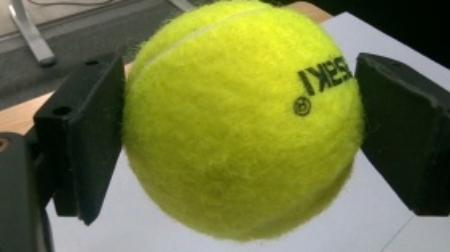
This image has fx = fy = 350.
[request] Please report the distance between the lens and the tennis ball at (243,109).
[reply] About 0.083 meters from the camera.
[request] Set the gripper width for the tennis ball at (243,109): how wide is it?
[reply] roughly 0.069 meters
